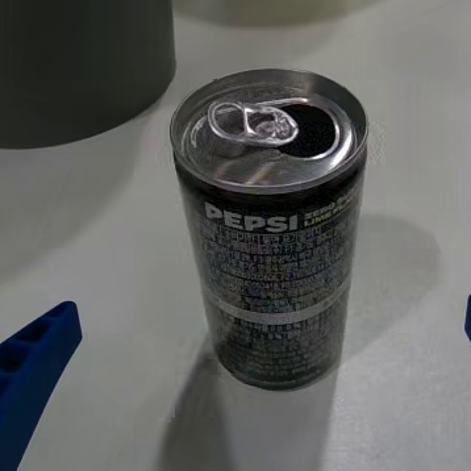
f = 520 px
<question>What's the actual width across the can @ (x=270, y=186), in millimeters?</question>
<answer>About 48 mm.</answer>
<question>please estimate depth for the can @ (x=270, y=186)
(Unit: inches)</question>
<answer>It's 4.9 in away.</answer>
